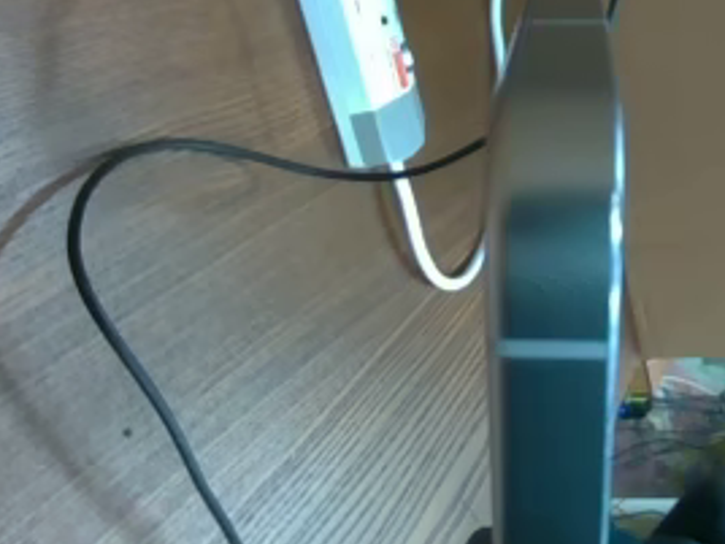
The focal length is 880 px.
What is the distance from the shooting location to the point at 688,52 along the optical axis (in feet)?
2.448

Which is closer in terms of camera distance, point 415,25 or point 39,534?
point 39,534

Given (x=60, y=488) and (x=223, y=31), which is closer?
(x=60, y=488)

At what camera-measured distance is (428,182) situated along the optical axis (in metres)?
0.544

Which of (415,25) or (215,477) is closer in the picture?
(215,477)

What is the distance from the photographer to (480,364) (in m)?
0.587

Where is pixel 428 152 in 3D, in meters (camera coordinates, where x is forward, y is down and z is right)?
(0.547, -0.074, 0.042)

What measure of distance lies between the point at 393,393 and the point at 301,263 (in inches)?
4.14

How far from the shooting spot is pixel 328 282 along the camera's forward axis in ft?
1.484

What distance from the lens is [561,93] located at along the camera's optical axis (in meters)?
0.059

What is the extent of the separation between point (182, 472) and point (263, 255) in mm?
101

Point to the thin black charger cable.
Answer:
[158,396]

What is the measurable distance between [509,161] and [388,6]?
1.428ft

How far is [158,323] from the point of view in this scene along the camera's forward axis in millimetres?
360

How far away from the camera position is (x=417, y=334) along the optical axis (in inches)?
20.48

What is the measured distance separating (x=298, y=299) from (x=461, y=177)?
191 mm

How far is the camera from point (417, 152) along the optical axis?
1.748 feet

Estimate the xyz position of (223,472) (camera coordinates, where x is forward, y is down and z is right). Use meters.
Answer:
(0.383, 0.083, -0.055)
